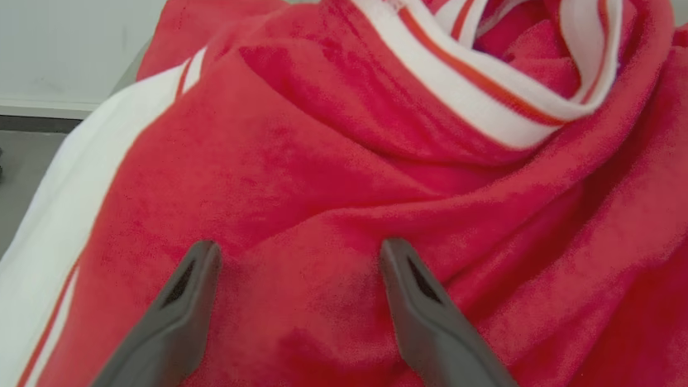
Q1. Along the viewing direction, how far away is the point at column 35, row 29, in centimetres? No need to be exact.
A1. 48 centimetres

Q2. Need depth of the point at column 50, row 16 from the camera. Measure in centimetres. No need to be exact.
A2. 47 centimetres

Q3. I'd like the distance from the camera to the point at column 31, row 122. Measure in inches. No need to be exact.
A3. 25 inches

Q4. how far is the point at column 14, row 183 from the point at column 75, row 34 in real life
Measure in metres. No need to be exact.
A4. 0.29 metres

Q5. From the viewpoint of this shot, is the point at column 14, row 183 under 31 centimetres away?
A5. no

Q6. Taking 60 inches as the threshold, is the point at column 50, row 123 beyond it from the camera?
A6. no

